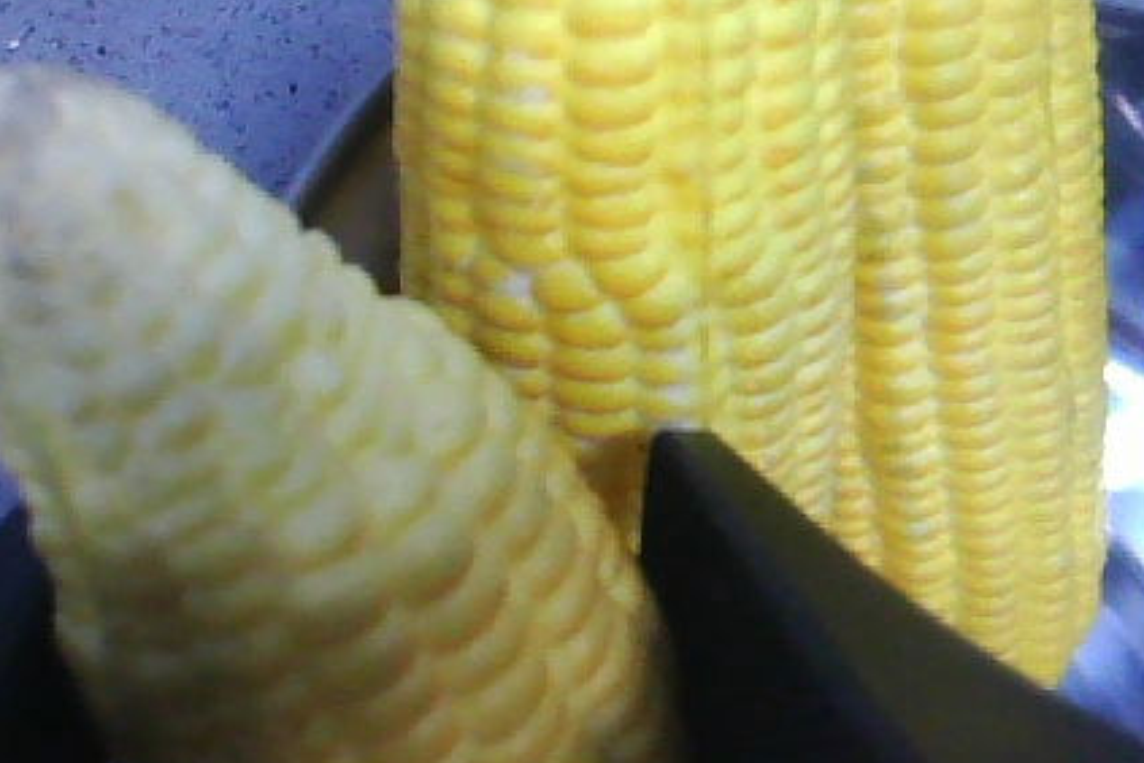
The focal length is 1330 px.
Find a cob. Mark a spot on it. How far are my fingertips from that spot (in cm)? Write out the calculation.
Where the fingertips would meet: at (379, 529), depth ~ 12.0 cm
Cob: at (358, 626), depth ~ 8.8 cm
Forward = object depth - fingertip depth = 8.8 - 12.0 = -3.2 cm
Right of the fingertips ~ -0.1 cm
Down from the fingertips ~ -0.2 cm
Distance = sqrt(forward**2 + right**2 + down**2) = sqrt((-3.2)**2 + (-0.1)**2 + (-0.2)**2) = 3.2 cm
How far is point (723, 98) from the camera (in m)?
0.119
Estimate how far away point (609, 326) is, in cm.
12.6
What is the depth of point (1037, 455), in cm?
17.8
